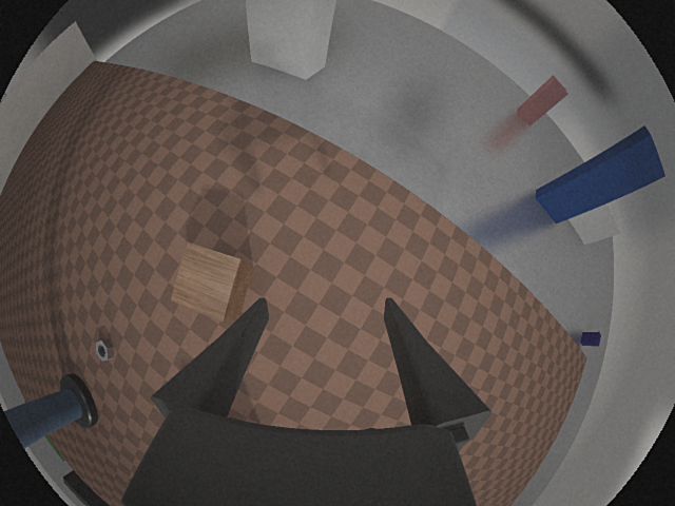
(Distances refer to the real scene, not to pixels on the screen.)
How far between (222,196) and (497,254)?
1.707 m

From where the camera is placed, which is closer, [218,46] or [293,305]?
[293,305]

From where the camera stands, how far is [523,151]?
1.741m

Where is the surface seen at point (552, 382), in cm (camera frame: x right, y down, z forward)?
(43.2, 26.0, 26.3)

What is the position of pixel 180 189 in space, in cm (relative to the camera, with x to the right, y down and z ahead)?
(-19.7, -8.0, 23.5)

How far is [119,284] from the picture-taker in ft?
0.648

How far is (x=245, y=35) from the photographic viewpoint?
1.522 m

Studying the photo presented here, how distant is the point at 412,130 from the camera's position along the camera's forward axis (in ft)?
4.821

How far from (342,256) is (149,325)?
9.68 inches

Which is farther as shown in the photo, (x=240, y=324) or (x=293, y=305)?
(x=293, y=305)

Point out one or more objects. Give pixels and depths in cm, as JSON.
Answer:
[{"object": "block", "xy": [212, 283], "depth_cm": 17.1}, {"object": "nut", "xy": [108, 349], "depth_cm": 16.7}]

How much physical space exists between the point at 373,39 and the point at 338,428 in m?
3.028

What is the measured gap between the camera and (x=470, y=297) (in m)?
0.265

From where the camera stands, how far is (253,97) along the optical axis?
4.372ft

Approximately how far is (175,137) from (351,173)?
26.4cm

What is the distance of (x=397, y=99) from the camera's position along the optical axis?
1.526m

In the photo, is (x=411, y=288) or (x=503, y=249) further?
(x=503, y=249)

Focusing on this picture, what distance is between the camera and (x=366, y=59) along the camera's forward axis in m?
1.616
